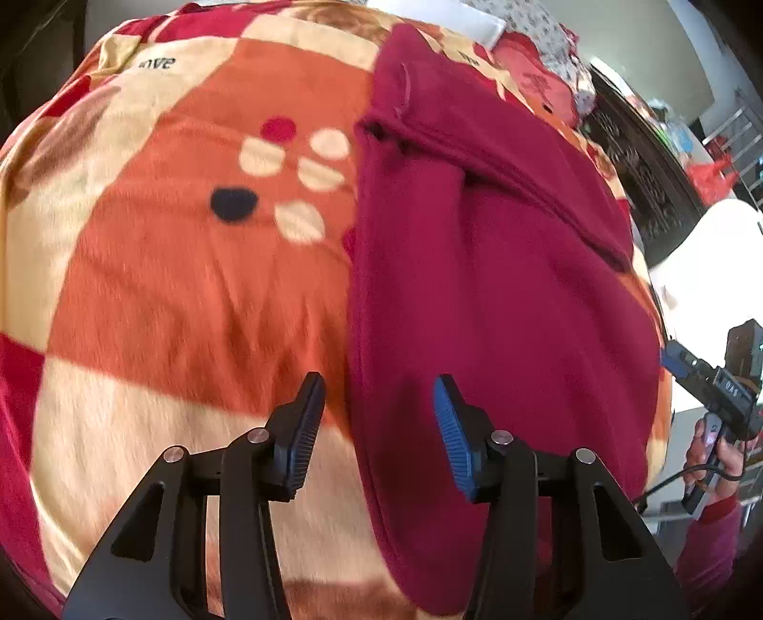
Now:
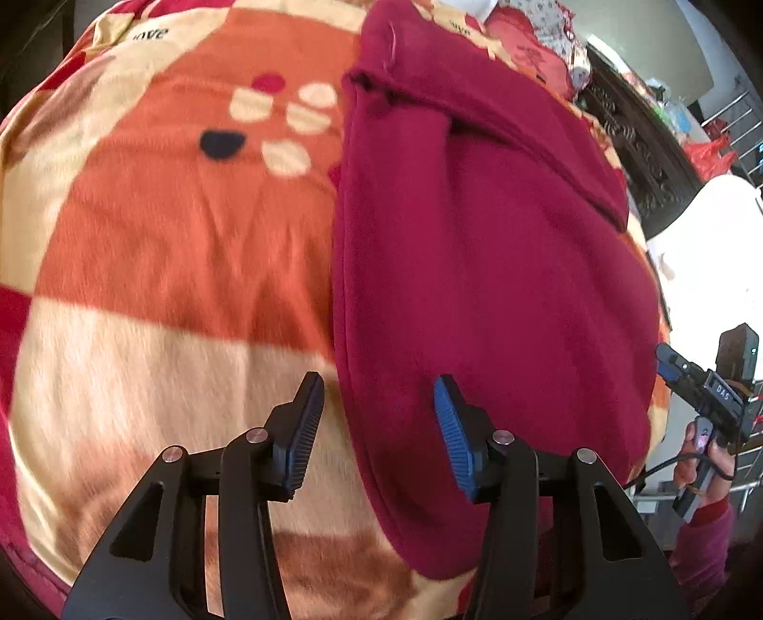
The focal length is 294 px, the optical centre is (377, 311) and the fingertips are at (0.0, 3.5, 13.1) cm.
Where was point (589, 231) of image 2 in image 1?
[592, 278]
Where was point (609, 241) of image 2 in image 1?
[612, 286]
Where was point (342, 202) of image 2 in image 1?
[357, 268]
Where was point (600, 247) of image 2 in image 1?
[603, 294]
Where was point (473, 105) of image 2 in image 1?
[485, 154]
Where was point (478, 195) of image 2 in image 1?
[488, 255]
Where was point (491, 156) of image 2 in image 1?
[502, 211]
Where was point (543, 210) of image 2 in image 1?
[550, 263]
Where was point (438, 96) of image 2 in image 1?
[451, 145]
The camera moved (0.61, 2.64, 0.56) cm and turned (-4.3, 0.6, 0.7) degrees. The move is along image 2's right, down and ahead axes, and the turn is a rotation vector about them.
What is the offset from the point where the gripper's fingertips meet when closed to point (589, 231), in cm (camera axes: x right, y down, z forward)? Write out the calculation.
Same point in image 1: (592, 278)
Lens distortion: too large to triangulate
Depth ≈ 20.0 cm
Right of the camera ≈ 18.4 cm
Down from the camera ≈ -7.0 cm
From the fingertips = (right, down, depth) - fingertips = (18.4, -7.0, 20.0) - (0.0, 3.5, 13.1) = (18.4, -10.5, 6.9) cm
Between the fingers? no
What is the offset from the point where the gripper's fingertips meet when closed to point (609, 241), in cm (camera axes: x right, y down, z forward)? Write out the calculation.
Same point in image 1: (612, 286)
Lens distortion: too large to triangulate
Depth ≈ 20.2 cm
Right of the camera ≈ 21.3 cm
Down from the camera ≈ -6.5 cm
From the fingertips = (right, down, depth) - fingertips = (21.3, -6.5, 20.2) - (0.0, 3.5, 13.1) = (21.3, -10.0, 7.1) cm
Between the fingers? no
